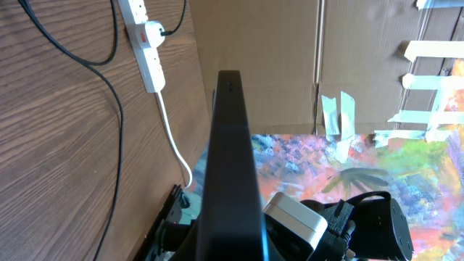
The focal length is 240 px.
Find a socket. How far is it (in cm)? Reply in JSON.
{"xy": [135, 22], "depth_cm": 46.7}
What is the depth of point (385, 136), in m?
0.939
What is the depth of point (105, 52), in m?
0.421
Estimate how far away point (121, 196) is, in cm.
46.0
